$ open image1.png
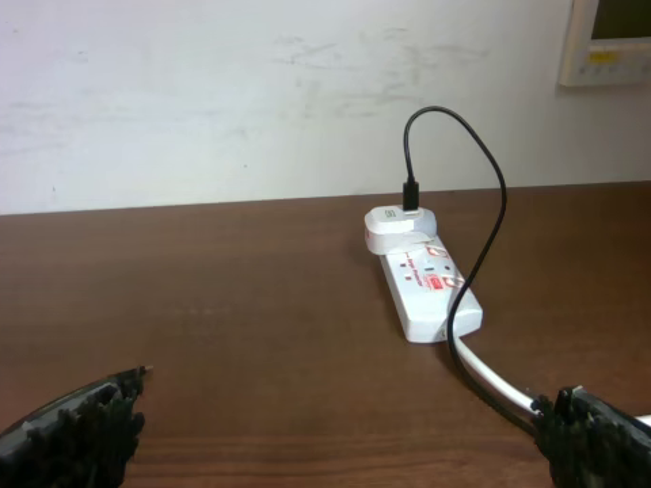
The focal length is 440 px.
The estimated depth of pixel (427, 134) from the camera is 59.3 cm.
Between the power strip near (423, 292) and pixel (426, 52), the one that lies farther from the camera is pixel (426, 52).
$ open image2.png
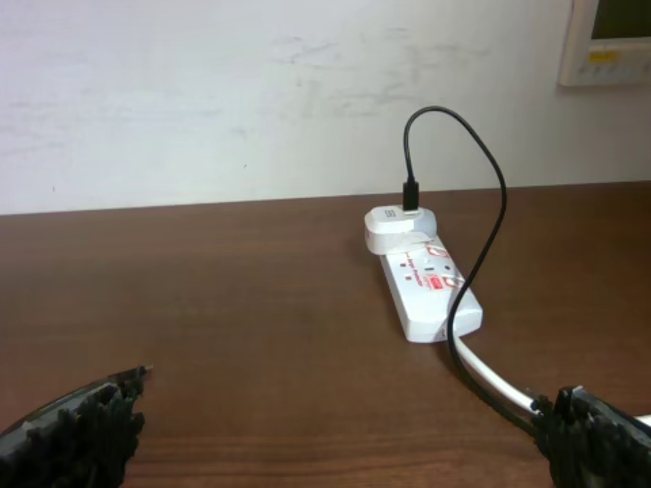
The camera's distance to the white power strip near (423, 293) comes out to 37.2 cm.
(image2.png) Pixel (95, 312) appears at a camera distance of 42.2 cm.
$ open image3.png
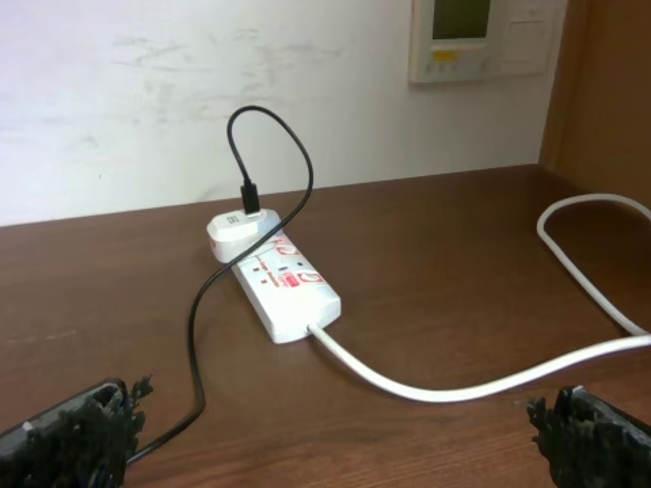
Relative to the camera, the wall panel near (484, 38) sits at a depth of 58.8 cm.
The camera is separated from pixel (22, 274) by 46.1 cm.
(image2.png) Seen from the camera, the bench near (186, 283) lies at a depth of 45.6 cm.
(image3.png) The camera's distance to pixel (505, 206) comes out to 56.8 cm.
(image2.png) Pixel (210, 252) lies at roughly 50.7 cm from the camera.
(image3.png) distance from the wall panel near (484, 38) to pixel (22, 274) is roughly 62.6 cm
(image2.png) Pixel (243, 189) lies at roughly 62.2 cm from the camera.
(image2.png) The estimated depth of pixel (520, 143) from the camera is 59.8 cm.
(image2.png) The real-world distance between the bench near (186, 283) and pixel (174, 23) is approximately 30.7 cm.
